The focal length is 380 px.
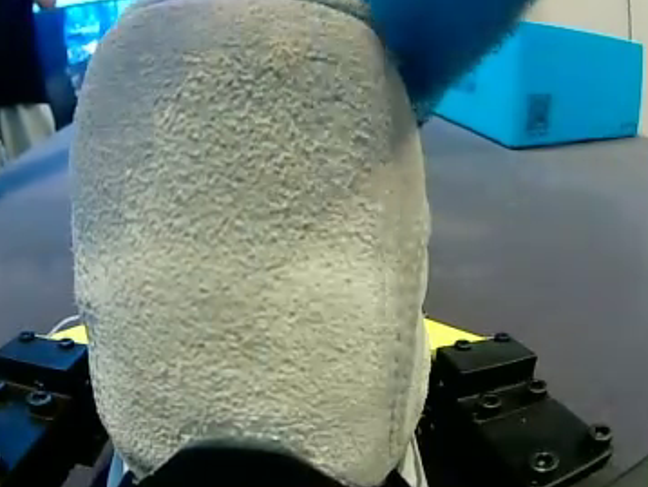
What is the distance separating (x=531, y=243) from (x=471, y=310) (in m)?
0.081

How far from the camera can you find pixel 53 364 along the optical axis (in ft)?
0.216

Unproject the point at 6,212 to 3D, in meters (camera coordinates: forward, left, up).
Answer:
(0.263, 0.291, 0.015)

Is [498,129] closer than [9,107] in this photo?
Yes

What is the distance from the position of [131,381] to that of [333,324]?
34mm

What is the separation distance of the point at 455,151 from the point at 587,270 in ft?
0.731

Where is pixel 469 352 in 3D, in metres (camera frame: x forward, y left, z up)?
(0.084, -0.035, -0.027)

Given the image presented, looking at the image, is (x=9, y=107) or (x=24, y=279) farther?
(x=9, y=107)

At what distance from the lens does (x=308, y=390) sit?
5.5 centimetres

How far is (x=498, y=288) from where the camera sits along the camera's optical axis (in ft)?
0.599

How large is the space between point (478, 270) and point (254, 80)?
0.181 meters

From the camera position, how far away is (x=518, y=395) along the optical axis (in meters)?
0.073

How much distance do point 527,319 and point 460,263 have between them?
0.181ft

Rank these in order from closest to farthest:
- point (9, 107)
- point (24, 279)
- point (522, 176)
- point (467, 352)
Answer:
1. point (467, 352)
2. point (24, 279)
3. point (522, 176)
4. point (9, 107)

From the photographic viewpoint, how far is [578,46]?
0.335 m

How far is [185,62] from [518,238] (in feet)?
0.752

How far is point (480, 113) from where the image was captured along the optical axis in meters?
0.421

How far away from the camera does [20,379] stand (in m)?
0.063

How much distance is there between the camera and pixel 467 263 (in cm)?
20.4

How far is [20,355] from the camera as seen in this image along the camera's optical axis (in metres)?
0.065

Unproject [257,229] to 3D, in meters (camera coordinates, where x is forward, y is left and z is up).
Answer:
(0.052, 0.009, 0.002)

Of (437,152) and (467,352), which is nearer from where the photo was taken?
(467,352)

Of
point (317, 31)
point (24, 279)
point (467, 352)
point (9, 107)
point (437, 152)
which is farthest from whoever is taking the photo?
point (9, 107)
